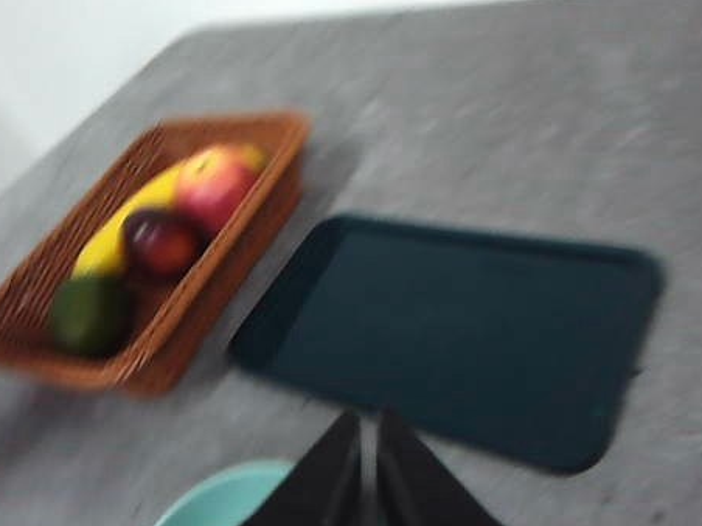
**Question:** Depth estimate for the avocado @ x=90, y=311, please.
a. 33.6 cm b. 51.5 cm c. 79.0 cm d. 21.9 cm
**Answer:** b

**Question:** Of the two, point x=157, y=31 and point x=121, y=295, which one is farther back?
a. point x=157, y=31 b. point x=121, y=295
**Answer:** a

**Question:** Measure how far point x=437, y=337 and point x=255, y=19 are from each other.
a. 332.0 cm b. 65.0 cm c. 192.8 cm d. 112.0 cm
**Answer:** b

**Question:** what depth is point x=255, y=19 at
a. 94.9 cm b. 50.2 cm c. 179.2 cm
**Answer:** a

